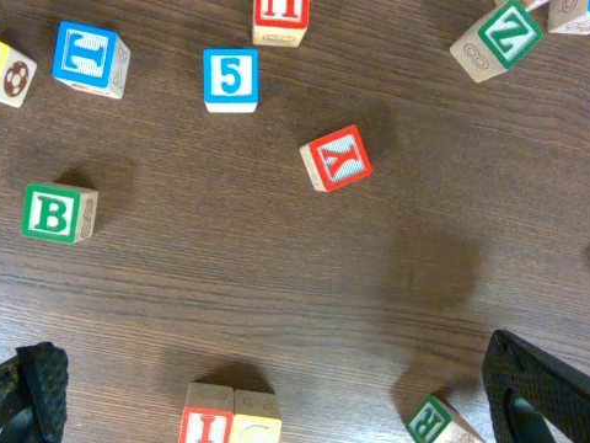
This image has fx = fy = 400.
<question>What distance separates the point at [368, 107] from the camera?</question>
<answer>That's 0.261 meters.</answer>
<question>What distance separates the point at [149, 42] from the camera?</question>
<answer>That's 0.237 meters.</answer>
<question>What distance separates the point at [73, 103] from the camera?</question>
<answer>That's 0.234 meters.</answer>
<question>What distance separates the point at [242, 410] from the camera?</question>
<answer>That's 0.245 meters.</answer>
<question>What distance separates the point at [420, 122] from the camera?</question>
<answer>That's 0.267 meters.</answer>
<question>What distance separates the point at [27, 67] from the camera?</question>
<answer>That's 0.219 meters.</answer>
